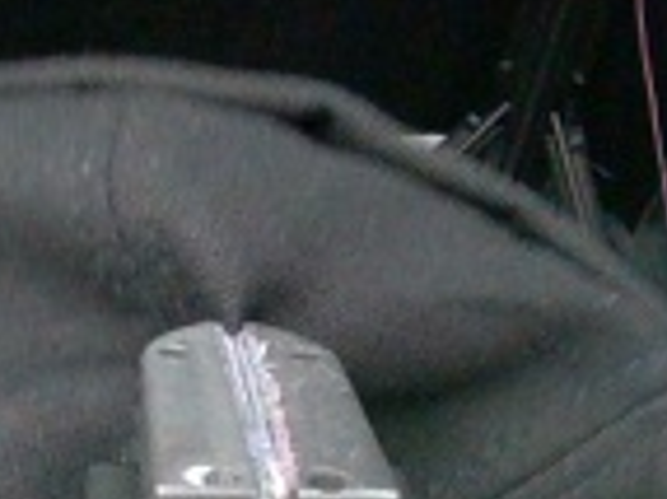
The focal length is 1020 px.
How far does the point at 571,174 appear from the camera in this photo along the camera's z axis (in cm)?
154.1

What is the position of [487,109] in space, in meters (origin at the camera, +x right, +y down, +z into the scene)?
(0.206, -0.194, 1.518)

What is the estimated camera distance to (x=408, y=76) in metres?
1.412

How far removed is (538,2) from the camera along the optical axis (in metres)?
1.438

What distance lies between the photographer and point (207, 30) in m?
1.190

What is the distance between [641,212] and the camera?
1.555 metres

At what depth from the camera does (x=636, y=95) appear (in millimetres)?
1505

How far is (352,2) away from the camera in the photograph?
128.6cm

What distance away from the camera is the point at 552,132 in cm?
152.9

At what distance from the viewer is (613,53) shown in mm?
1510

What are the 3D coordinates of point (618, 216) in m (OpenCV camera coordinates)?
(0.398, -0.043, 1.582)
